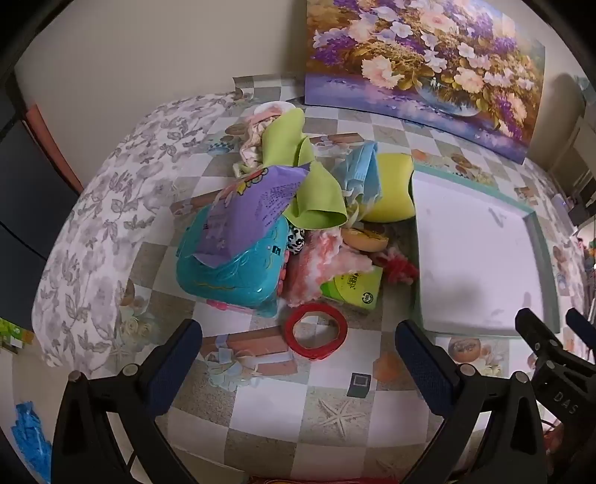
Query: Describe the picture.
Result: A pile of colorful cloths, packets and other small items sits on a patterned tablecloth beside a white tray-like board, with a floral painting behind and black gripper parts in the foreground.
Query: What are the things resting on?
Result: They are on a table covered with a patterned, checkered cloth that has starfish and shell designs.
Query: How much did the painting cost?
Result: I can't tell the painting's price from a photo.
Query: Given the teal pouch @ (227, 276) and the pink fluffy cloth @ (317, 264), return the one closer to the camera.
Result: The teal pouch
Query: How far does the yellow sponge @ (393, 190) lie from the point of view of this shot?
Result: ~231 mm
